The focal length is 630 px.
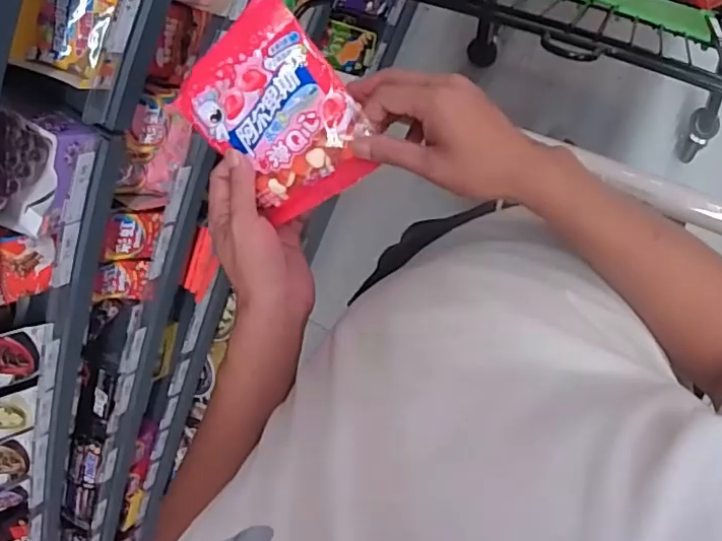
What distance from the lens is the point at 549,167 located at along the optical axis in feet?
1.35

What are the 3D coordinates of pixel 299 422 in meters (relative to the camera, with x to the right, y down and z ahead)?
(-0.035, 0.088, 0.353)

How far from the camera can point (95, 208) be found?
2.534 ft

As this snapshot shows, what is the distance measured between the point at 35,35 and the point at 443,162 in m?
0.55

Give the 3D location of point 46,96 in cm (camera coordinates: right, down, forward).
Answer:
(-41.9, -21.9, 73.0)

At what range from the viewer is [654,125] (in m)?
1.23

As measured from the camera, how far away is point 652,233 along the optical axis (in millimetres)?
386

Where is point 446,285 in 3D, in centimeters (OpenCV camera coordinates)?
(5.7, 1.1, 41.2)

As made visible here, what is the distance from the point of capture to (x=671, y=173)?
120.2 centimetres

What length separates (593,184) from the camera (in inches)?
16.19

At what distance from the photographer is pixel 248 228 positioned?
0.45 metres

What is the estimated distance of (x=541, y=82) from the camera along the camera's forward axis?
129.1 cm

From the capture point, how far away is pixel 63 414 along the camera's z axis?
0.93 metres
